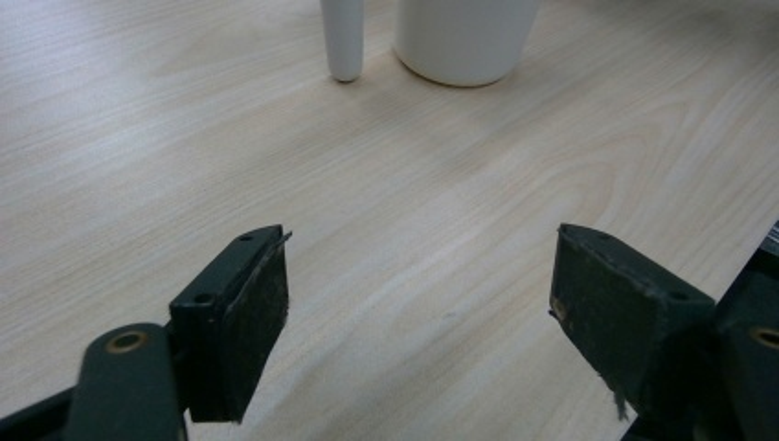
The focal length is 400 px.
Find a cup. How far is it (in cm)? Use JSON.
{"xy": [465, 35], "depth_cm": 18.4}
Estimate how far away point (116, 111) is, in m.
0.182
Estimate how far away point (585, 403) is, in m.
0.122
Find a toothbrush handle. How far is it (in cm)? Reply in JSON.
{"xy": [342, 35], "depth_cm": 17.9}
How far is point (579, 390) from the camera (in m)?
0.124
